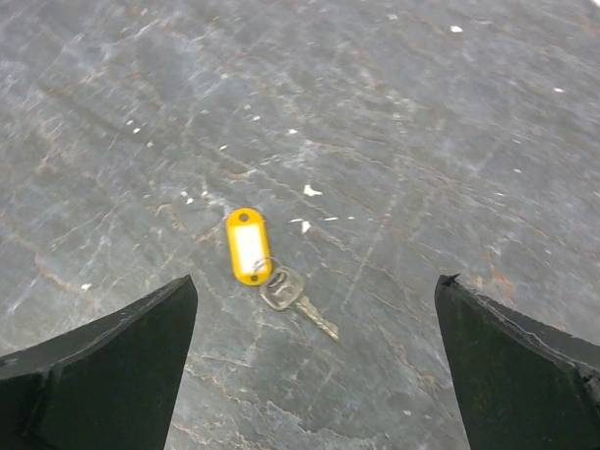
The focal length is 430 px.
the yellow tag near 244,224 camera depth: 25.4 cm
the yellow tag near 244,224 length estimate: 4.8 cm
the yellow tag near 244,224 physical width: 2.2 cm
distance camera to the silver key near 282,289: 24.7 cm
